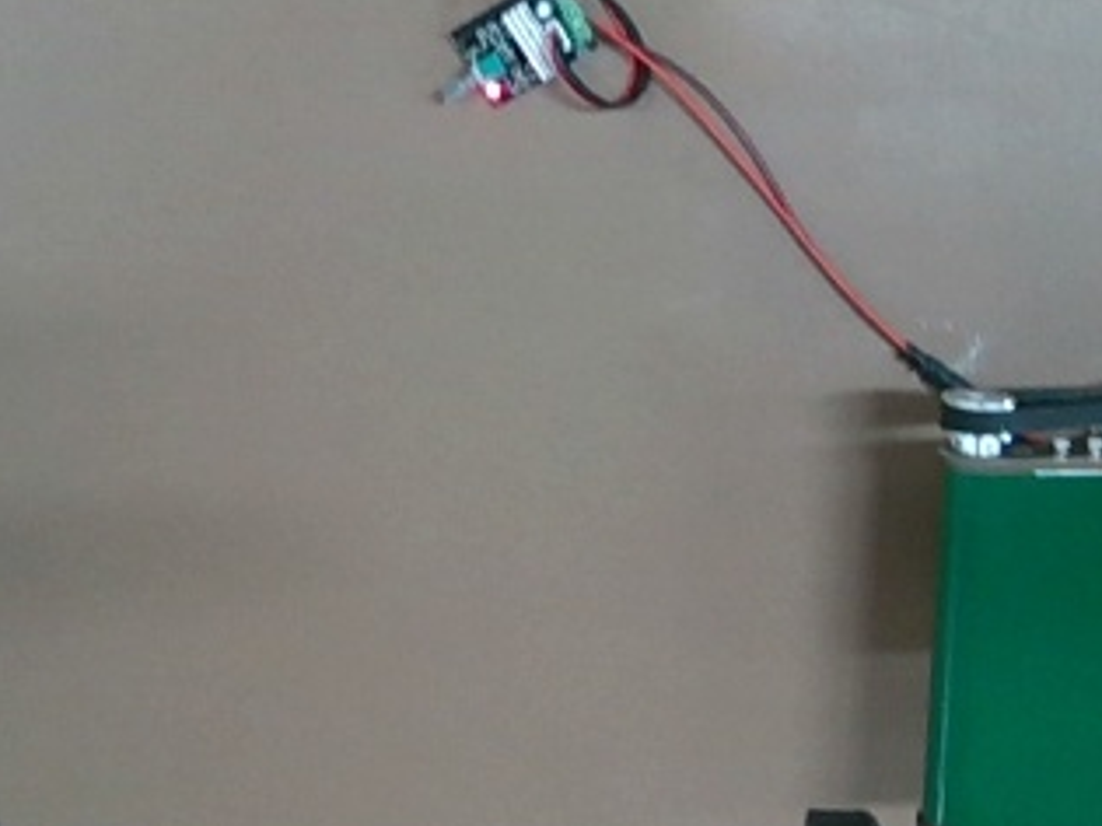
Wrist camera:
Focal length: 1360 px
Depth estimate for the small circuit board at (512,47), please.
A) 154.0 centimeters
B) 31.7 centimeters
C) 53.7 centimeters
D) 91.0 centimeters
C
how wide the small circuit board at (512,47) is?
A) 3.7 centimeters
B) 1.9 centimeters
A
Along its longest axis, how long is the small circuit board at (512,47)?
A) 4.0 centimeters
B) 6.5 centimeters
B
